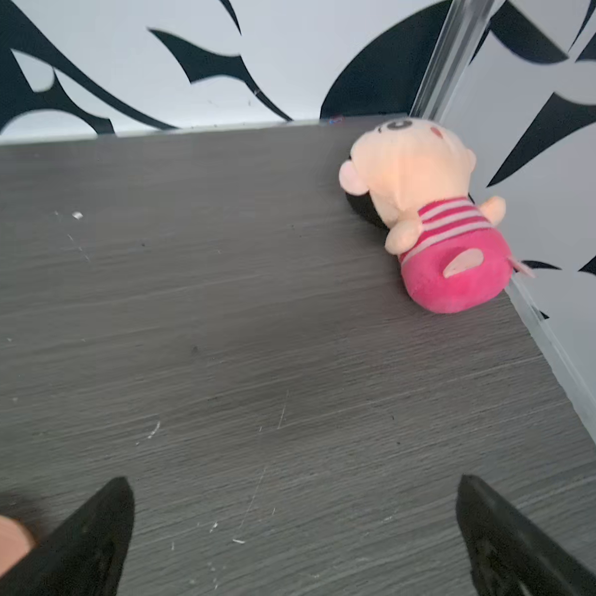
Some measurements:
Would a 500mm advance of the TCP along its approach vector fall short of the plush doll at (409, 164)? no
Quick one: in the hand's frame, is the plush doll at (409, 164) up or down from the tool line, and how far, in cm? 5.7cm up
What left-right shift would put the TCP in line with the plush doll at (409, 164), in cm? 9.6cm to the right
